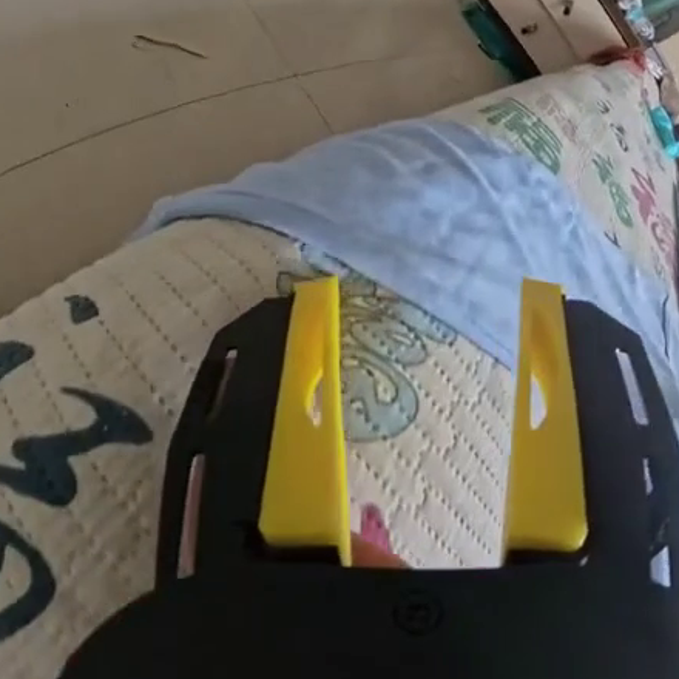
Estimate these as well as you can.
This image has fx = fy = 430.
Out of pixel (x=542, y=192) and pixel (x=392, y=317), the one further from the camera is pixel (x=542, y=192).
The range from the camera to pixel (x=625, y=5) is 164 cm.
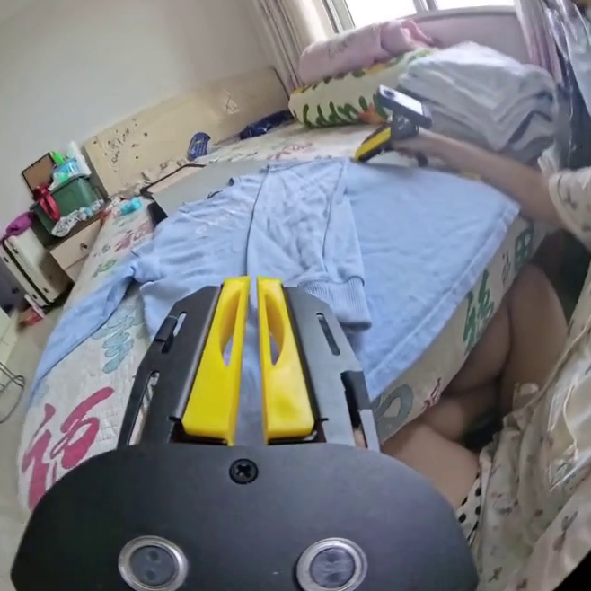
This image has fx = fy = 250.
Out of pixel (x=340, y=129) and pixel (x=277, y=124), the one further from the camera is pixel (x=277, y=124).
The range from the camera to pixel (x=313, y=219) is 67 cm.
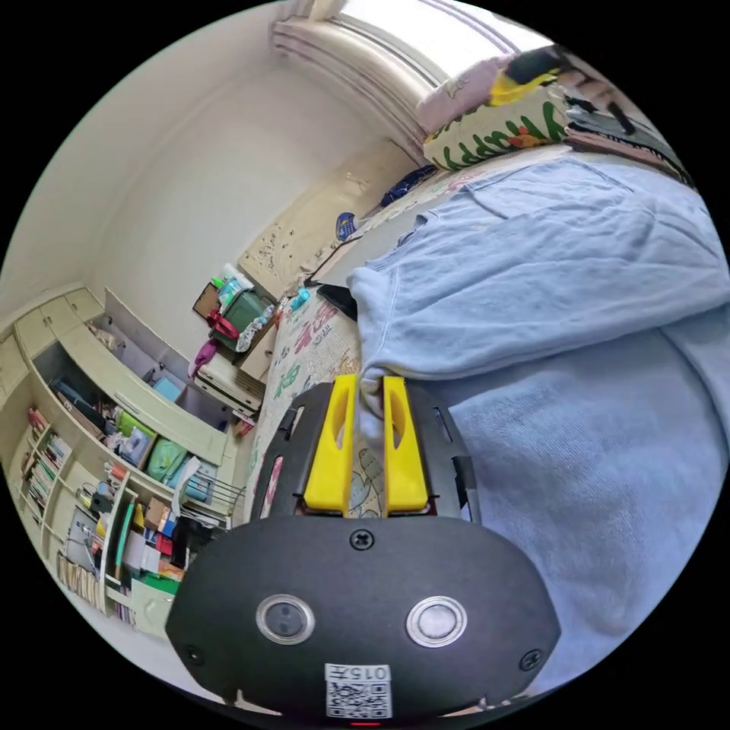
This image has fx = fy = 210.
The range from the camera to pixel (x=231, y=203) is 226 cm.
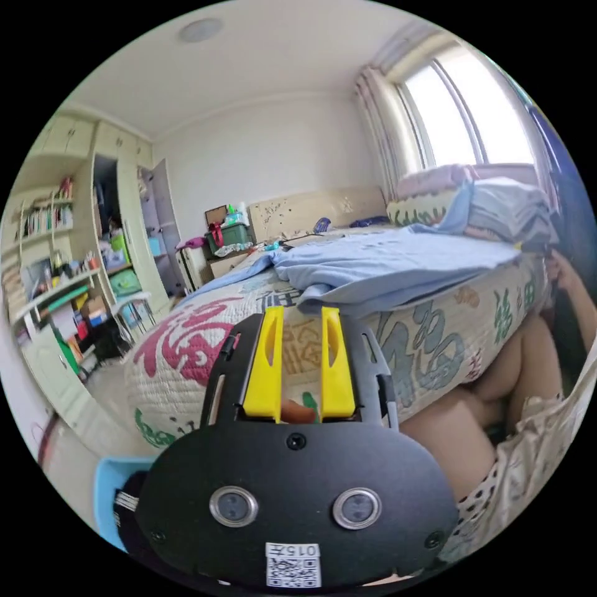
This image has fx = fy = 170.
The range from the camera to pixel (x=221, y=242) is 325 cm.
